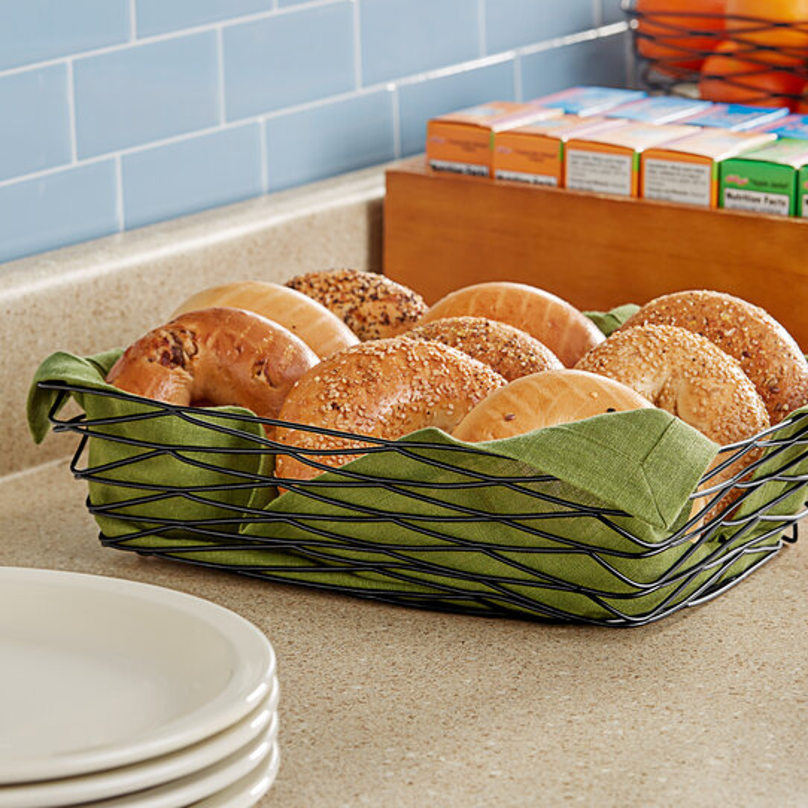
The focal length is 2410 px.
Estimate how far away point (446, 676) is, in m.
1.021
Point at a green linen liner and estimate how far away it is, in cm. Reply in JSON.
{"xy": [464, 515], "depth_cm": 102.0}
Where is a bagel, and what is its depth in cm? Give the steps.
Position in the image: (379, 398)
Edges: (275, 434), (486, 365)
Size in pixels = √((486 − 275)² + (434 − 365)²) = 222 px
True size ≈ 9.8 cm
Distance from the camera = focal length × true size / size in pixels = 2410 × 9.8 / 222 = 106.4 cm
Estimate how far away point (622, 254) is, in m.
1.370
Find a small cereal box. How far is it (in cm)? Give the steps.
Position in the image: (693, 164)
Edges: (643, 190), (774, 134)
Size in pixels = √((774 − 643)² + (190 − 134)²) = 142 px
True size ≈ 8.0 cm
Distance from the camera = focal length × true size / size in pixels = 2410 × 8.0 / 142 = 135.8 cm
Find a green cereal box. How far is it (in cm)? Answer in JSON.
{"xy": [771, 175], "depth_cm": 131.2}
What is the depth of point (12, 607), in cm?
98.2
